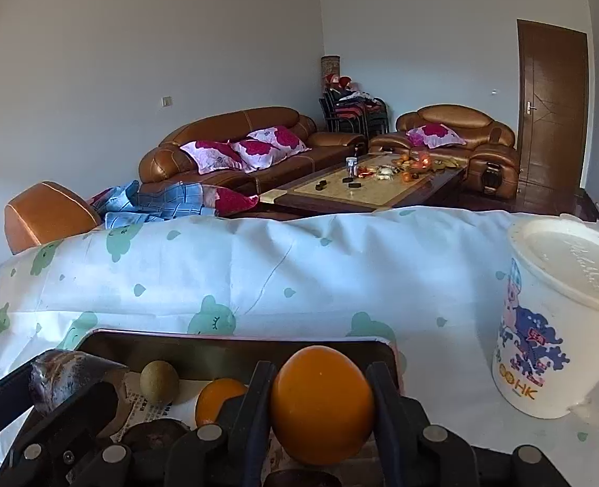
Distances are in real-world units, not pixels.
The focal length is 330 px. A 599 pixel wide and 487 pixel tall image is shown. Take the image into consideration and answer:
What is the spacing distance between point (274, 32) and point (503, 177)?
302.3cm

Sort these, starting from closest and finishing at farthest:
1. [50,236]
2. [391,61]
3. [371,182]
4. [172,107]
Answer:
[50,236]
[371,182]
[172,107]
[391,61]

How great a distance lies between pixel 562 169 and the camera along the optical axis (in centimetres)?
293.1

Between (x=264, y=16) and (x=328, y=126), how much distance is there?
1.735 metres

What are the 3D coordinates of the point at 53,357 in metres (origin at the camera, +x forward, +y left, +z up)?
(0.105, 0.109, -0.044)

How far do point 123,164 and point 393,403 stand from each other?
2820 millimetres

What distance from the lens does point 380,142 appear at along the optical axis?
3258 mm

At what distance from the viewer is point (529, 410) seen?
13.6 cm

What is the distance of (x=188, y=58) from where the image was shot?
8.517ft

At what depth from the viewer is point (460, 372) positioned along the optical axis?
18.1cm

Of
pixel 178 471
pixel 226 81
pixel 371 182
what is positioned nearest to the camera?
pixel 178 471

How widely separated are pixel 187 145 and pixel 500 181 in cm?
275.2

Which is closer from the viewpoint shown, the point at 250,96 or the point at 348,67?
the point at 250,96

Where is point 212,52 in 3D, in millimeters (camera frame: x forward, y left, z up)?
(2785, 893, 1955)

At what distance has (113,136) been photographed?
2234 millimetres

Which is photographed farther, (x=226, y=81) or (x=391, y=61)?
(x=391, y=61)

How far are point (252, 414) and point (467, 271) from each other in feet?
0.660

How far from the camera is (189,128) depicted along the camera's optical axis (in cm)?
259.5

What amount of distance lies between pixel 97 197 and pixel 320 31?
382.5cm

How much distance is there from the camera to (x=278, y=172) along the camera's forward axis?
246.4 centimetres

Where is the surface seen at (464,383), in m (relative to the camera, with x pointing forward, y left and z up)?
(0.173, -0.105, -0.087)

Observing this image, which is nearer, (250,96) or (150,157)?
(150,157)

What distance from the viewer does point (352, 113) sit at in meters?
3.670
